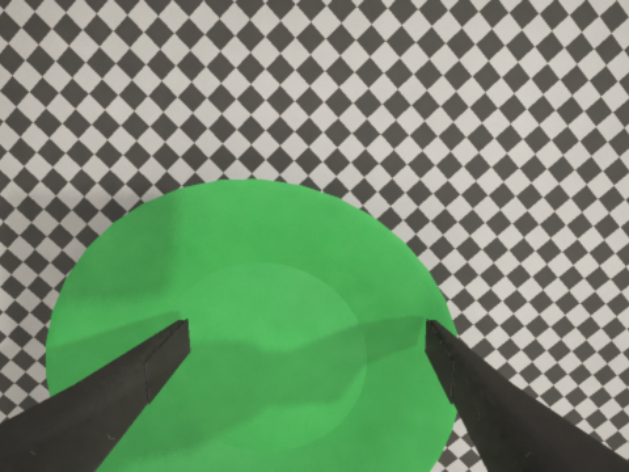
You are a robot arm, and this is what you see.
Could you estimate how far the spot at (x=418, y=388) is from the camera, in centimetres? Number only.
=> 15
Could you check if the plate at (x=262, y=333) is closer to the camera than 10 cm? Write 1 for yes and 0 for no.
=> 0
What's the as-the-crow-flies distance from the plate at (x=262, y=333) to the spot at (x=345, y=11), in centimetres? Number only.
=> 13
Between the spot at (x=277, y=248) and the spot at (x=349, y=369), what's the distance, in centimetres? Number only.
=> 6
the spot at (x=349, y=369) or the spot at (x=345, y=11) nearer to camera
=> spot at (x=345, y=11)
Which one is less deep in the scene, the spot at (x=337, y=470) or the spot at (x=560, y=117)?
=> spot at (x=560, y=117)
